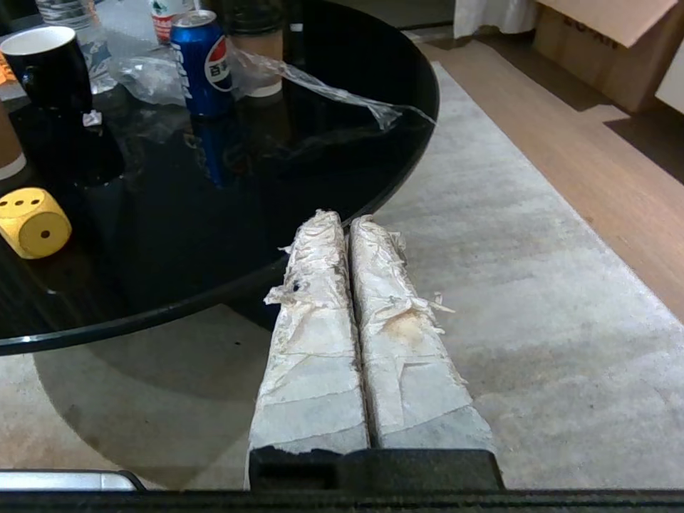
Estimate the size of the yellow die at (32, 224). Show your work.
True size ≈ 6.6 cm
Endpoints: (10, 192), (53, 252)
Apparent size = √((53 - 10)² + (252 - 192)²) = 74 px
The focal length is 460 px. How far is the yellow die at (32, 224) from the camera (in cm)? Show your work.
Depth = focal length · true size / apparent size = 460 · 6.6 / 74 = 41.0 cm
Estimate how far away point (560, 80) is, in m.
1.52
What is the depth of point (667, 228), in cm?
102.4
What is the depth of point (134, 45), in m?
0.80
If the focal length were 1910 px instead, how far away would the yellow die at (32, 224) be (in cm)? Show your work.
Depth = focal length · true size / apparent size = 1910 · 6.6 / 74 = 170.4 cm
